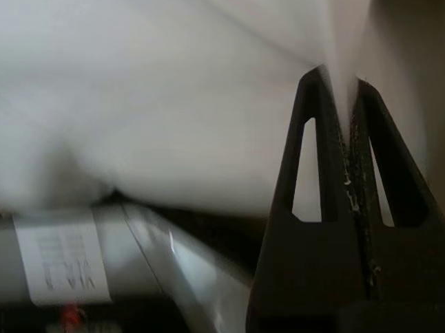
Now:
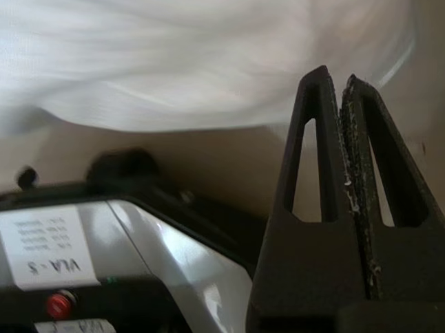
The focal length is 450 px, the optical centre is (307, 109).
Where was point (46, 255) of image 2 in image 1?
[63, 271]
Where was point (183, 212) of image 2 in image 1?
[198, 231]
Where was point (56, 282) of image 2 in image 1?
[69, 298]
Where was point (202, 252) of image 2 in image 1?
[212, 271]
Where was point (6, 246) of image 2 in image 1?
[25, 261]
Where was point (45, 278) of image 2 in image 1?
[60, 294]
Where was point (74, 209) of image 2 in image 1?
[94, 227]
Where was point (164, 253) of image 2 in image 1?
[176, 271]
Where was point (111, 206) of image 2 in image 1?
[129, 225]
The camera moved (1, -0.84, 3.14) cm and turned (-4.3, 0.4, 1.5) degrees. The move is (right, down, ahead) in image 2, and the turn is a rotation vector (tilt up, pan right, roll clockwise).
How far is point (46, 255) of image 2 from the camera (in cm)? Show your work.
In image 1: (63, 271)
Lens distortion: small
Corrected for the turn = (63, 271) rotated by (4.3, -0.4, -1.5) degrees = (69, 240)
Shift in x = 69 - 46 = 23 px
Pixels from centre = 69 - 307 = -238 px
Depth = (focal length × move right - pixels from centre × move ahead) / shift = (450 × 1 - (-238) × 3.14) / 23 = (450 - (-747.32)) / 23 = 1197.32 / 23 = 52.1 cm
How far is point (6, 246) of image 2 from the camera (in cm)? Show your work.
In image 1: (25, 261)
Lens distortion: small
Corrected for the turn = (25, 261) rotated by (4.3, -0.4, -1.5) degrees = (31, 232)
Shift in x = 31 - 6 = 25 px
Pixels from centre = 31 - 307 = -276 px
Depth = (focal length × move right - pixels from centre × move ahead) / shift = (450 × 1 - (-276) × 3.14) / 25 = (450 - (-866.64)) / 25 = 1316.64 / 25 = 52.7 cm
